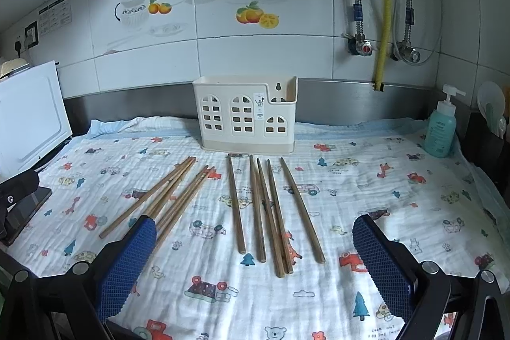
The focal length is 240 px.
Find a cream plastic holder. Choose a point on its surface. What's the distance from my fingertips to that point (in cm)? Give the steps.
Where the fingertips would meet: at (254, 216), depth ≈ 12.9 cm
Cream plastic holder: at (245, 113), depth ≈ 43.9 cm
Forward = object depth - fingertip depth = 43.9 - 12.9 = 31.0 cm
Right of the fingertips ≈ -1.4 cm
Down from the fingertips ≈ -10.2 cm
Total distance = sqrt(forward^2 + right^2 + down^2) = sqrt(31.0^2 + (-1.4)^2 + (-10.2)^2) = 32.7 cm
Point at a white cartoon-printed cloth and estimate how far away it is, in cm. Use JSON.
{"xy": [205, 300], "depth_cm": 21.3}
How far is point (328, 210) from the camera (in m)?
0.327
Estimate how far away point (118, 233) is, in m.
0.293
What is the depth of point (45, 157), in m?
0.496
